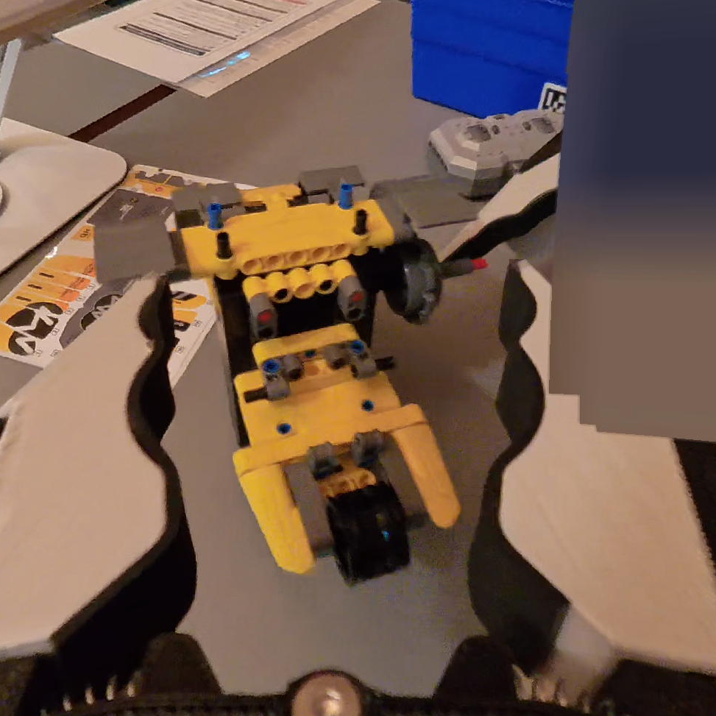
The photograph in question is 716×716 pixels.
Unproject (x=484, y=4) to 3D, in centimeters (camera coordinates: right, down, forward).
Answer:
(8.9, -25.7, 42.0)

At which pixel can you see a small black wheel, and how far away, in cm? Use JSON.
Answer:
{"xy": [369, 534], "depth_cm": 18.9}

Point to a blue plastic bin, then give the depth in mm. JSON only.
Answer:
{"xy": [494, 11], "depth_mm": 419}

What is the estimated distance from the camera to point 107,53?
0.555 m

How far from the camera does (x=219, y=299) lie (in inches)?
8.18

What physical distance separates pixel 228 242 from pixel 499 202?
150 millimetres

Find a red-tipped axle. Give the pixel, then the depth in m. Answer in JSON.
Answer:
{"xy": [463, 268], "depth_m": 0.252}

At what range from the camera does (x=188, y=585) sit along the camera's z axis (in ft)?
0.246

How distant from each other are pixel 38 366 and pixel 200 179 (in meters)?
0.187

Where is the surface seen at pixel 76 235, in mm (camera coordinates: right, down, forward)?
(-190, -84, 385)

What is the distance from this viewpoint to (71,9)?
316 mm

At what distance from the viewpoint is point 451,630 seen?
9.50 inches

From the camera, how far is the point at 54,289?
35.0 cm

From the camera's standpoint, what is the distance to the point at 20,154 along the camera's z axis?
434 millimetres

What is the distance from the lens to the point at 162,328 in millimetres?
113
